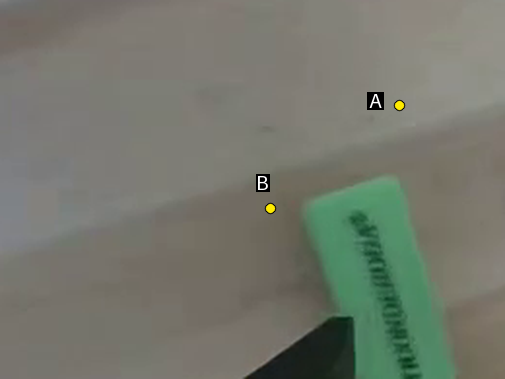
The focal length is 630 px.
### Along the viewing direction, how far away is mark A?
13.9cm

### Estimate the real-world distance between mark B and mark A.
3.7cm

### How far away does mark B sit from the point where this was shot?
14.3cm

